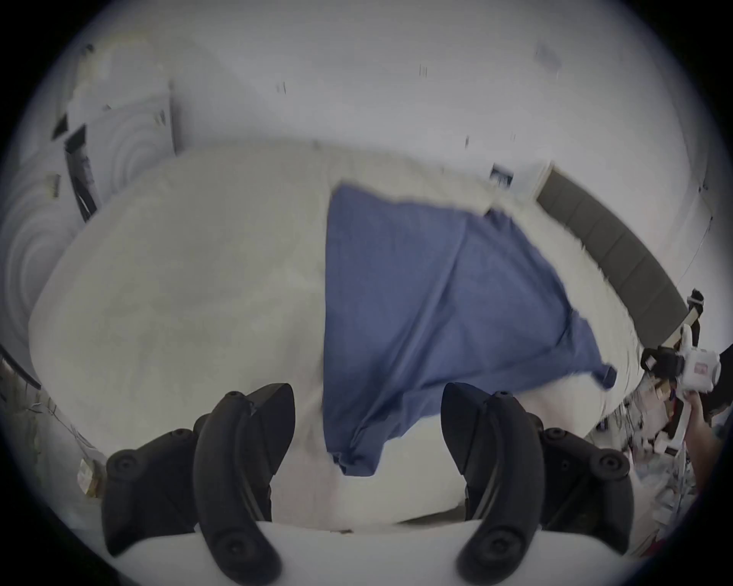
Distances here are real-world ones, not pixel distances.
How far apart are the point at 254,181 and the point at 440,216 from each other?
1.466ft

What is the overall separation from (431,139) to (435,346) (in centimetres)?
112.0

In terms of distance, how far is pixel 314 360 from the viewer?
0.680 feet

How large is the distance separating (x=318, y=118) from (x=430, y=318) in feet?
3.541

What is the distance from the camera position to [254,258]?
0.275 m

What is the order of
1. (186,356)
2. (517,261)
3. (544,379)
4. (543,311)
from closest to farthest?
(186,356) < (544,379) < (543,311) < (517,261)

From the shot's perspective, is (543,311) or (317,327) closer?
(317,327)

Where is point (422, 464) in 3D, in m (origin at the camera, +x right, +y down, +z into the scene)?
(0.053, 0.163, 0.162)

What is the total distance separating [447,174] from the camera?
865 mm

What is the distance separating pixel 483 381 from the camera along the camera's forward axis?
0.735 ft

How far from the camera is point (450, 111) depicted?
2.587 feet

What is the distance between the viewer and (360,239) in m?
0.337

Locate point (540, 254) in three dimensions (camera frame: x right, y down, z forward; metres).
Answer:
(0.520, -0.117, 0.508)

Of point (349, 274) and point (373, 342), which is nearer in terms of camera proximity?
point (373, 342)

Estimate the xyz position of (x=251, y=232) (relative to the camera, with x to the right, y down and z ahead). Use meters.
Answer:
(-0.185, -0.098, 0.308)

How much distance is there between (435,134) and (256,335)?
3.927 ft

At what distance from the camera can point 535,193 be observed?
1038 mm

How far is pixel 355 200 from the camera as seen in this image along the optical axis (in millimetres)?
413

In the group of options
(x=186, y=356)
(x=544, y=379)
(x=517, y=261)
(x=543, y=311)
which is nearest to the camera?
(x=186, y=356)

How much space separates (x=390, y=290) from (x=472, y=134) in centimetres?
116.9

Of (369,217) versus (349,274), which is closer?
(349,274)

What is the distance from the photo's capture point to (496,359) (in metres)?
0.249

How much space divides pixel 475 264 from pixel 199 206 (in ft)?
1.832
